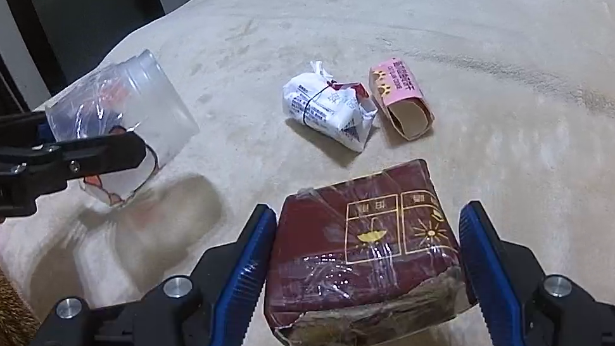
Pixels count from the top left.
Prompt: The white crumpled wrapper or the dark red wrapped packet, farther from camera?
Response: white crumpled wrapper

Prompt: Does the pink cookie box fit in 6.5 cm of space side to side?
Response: yep

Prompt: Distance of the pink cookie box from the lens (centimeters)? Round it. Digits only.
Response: 24

